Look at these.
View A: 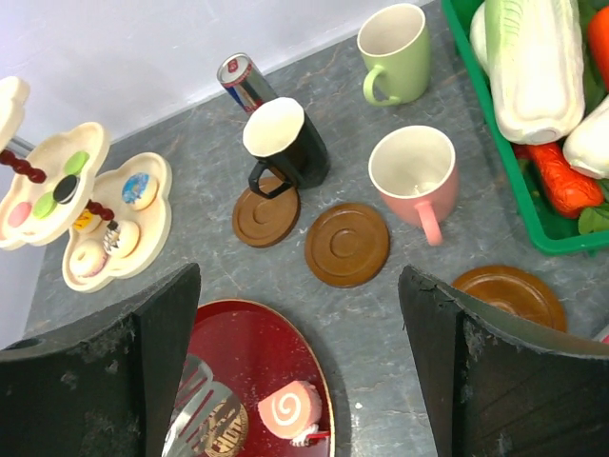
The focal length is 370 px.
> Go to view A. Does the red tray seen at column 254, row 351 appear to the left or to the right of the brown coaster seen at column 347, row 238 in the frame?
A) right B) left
B) left
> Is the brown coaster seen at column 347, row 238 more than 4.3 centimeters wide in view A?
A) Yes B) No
A) Yes
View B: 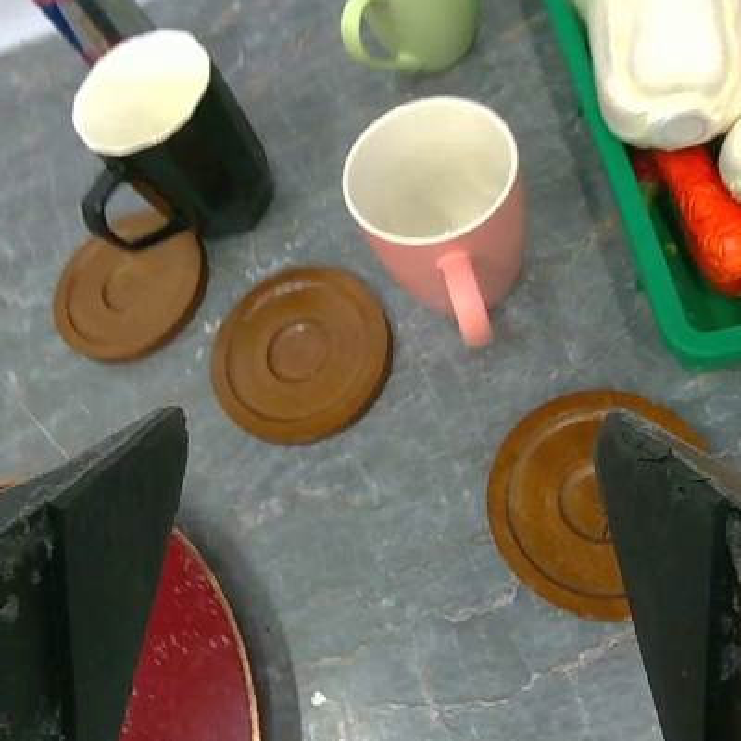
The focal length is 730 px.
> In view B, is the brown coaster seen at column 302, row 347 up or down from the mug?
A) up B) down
B) down
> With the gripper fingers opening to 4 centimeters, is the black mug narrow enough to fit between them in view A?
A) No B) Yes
A) No
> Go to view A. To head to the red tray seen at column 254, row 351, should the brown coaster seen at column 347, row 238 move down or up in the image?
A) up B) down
B) down
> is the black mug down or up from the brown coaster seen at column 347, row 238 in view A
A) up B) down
A) up
